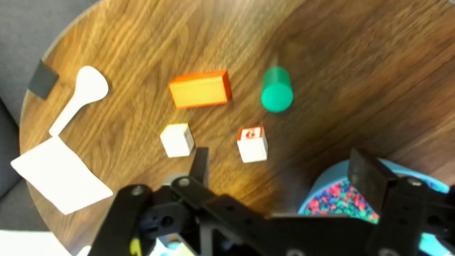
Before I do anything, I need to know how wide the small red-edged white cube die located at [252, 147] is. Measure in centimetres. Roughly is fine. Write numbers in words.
three centimetres
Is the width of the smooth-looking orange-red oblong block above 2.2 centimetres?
yep
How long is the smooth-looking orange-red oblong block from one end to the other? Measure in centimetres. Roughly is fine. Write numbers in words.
seven centimetres
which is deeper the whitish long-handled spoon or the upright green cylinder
the whitish long-handled spoon
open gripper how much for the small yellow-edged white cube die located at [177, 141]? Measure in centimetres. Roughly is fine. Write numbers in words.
four centimetres
